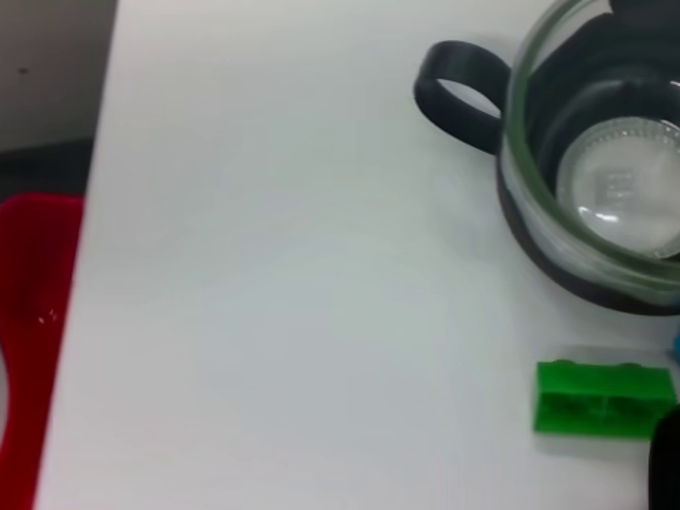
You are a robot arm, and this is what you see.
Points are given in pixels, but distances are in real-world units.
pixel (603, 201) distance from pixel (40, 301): 0.590 metres
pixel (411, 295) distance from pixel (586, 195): 0.055 metres
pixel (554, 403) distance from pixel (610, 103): 0.081 metres
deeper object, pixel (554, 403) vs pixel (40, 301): pixel (40, 301)
